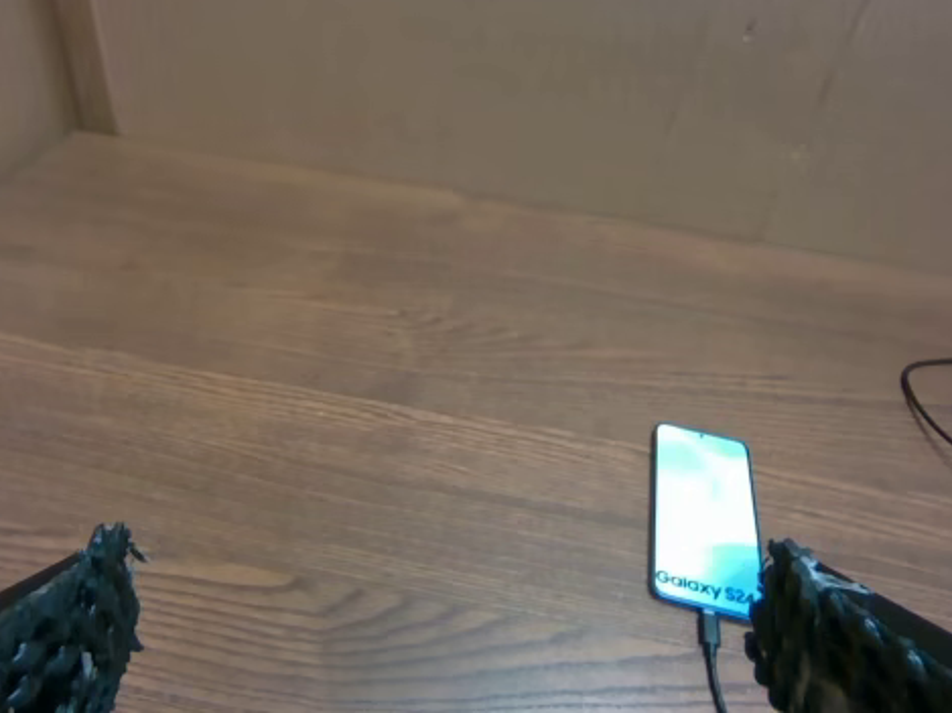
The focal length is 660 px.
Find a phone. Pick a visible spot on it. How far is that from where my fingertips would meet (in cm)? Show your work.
Where the fingertips would meet: at (447, 582), depth ≈ 9.5 cm
Phone: at (707, 561), depth ≈ 45.0 cm
Ahead = object depth − fingertip depth = 45.0 − 9.5 = 35.5 cm
Right of the fingertips ≈ 17.4 cm
Down from the fingertips ≈ 11.2 cm
Distance = √(ahead² + right² + down²) = √(35.5² + 17.4² + 11.2²) = 41.1 cm
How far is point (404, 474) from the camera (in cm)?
48.6
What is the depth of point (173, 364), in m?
0.55
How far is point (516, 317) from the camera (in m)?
0.64
